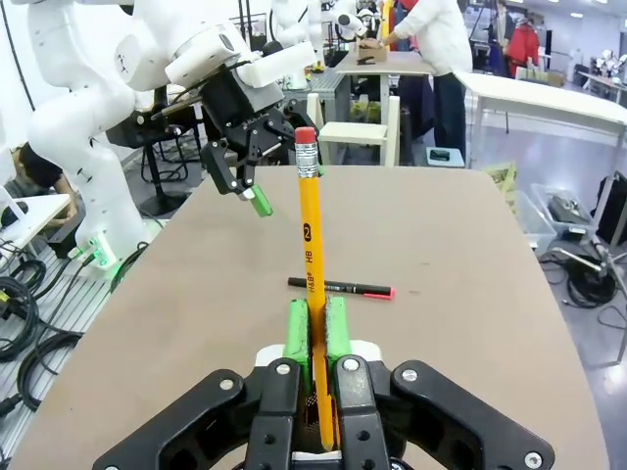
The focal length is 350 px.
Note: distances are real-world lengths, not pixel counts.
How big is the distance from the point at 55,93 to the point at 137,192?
112.4cm

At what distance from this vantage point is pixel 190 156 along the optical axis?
313.6cm

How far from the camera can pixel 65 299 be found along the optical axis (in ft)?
2.09

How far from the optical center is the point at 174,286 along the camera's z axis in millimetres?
449

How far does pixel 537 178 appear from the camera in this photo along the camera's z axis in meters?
2.47

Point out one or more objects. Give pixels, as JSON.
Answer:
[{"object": "pencil", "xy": [311, 225]}]

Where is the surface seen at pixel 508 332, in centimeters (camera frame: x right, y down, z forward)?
(21.6, 9.9, 34.5)

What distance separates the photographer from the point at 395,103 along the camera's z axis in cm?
144.2

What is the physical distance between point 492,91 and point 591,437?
159.2cm

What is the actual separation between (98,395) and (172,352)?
10.1 centimetres

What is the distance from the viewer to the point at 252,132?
37.4 cm

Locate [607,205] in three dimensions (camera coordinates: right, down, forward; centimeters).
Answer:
(170.8, -22.3, 155.2)

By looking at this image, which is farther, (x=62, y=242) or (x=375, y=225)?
(x=62, y=242)

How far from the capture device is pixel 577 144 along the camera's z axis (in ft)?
8.24

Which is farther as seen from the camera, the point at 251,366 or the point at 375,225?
the point at 375,225

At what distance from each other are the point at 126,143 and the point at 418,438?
2.47 metres

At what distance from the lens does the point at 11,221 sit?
795 mm

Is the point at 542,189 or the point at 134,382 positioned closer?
the point at 134,382
